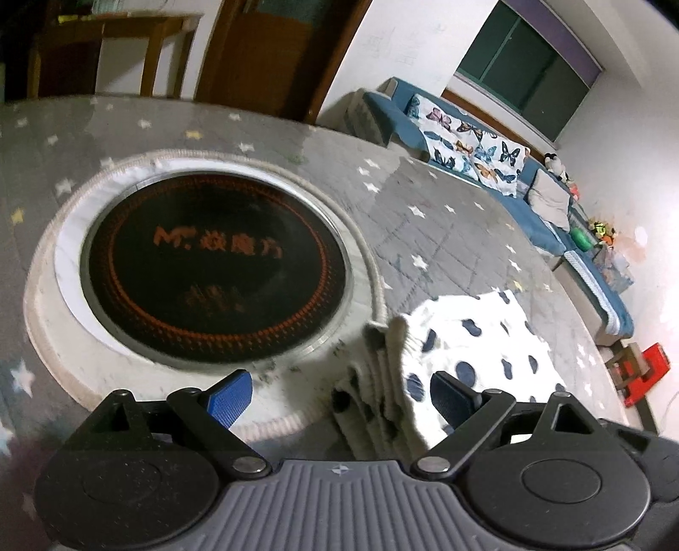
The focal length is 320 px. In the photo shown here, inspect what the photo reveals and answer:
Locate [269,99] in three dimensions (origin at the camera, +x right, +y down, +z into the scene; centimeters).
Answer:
(-56.5, -151.6, 202.4)

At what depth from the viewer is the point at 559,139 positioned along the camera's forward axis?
2.824 m

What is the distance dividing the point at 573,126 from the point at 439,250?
4026 millimetres

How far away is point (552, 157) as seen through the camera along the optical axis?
2.473 meters

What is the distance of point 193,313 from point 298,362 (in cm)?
8.0

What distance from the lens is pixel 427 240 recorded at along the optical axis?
38.4cm

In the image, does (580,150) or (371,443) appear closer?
(371,443)

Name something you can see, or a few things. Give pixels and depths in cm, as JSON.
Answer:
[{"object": "blue sofa", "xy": [525, 218], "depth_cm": 205.5}, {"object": "black round induction hob", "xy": [216, 271], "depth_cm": 22.7}, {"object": "round table", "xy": [445, 220], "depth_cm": 45.0}]

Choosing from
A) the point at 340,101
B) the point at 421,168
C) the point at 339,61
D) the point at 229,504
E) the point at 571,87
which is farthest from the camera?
the point at 571,87

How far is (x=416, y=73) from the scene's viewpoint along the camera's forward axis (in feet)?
5.957

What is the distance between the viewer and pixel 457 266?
1.225 ft

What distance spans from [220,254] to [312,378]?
124 millimetres

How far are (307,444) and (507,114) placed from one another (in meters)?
3.463

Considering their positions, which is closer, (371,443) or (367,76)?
(371,443)

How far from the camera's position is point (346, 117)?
6.332 ft

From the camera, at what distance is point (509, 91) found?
2514 millimetres

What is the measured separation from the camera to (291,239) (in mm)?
284

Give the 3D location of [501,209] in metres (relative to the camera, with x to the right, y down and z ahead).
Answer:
(0.375, -0.203, 0.650)
